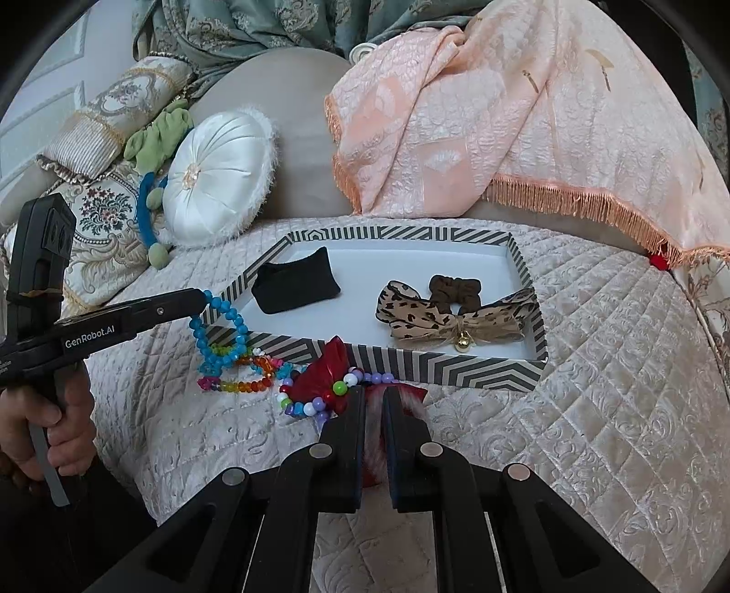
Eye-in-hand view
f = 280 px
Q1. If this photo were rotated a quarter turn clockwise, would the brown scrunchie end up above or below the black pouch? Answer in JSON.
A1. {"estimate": "below"}

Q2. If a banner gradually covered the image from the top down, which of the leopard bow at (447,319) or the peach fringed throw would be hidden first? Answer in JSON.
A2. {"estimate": "the peach fringed throw"}

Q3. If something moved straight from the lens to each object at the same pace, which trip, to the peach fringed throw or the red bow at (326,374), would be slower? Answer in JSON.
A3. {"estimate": "the peach fringed throw"}

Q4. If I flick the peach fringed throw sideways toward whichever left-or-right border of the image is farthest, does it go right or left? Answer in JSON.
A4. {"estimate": "left"}

